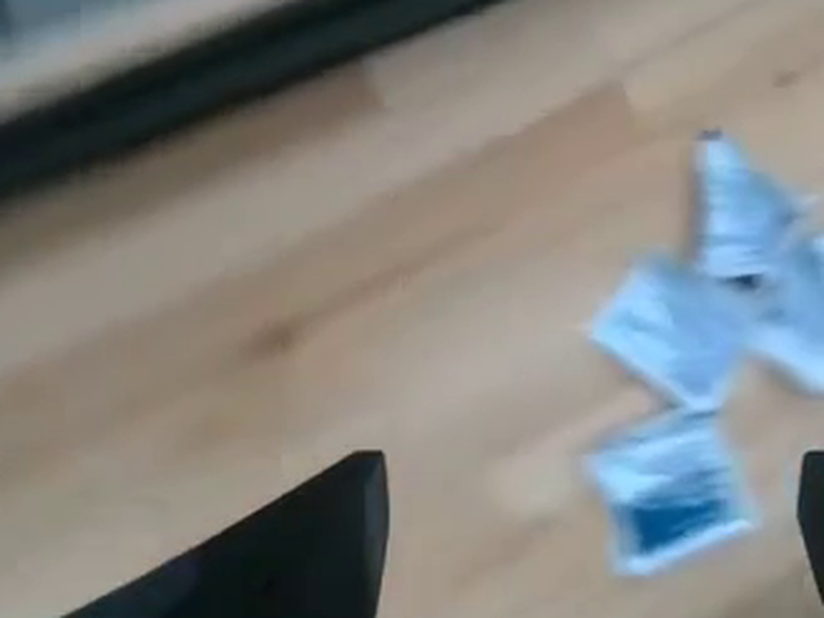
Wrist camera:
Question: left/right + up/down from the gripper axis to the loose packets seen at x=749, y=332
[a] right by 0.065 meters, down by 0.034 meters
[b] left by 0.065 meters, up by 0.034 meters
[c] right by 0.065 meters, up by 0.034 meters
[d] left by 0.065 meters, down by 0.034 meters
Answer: [a]

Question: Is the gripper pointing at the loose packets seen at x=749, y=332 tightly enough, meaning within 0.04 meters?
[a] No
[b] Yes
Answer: [a]

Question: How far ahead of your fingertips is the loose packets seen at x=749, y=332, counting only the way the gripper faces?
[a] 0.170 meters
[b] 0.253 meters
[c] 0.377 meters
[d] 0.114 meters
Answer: [a]

